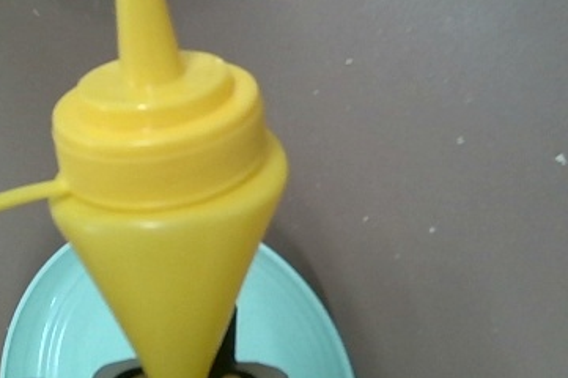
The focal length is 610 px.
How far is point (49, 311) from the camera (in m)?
0.343
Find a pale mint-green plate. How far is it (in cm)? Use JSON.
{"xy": [63, 334], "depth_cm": 34.5}
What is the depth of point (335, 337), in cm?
28.2
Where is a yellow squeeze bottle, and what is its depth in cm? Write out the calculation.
Pixel: (172, 163)
Endpoints: (58, 175), (262, 235)
Span in the image = √((262 − 58)² + (235 − 175)²) = 213 px
True span ≈ 3.4 cm
Depth = focal length × true span / span in the image = 610 × 3.4 / 213 = 9.7 cm
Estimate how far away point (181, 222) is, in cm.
9.1
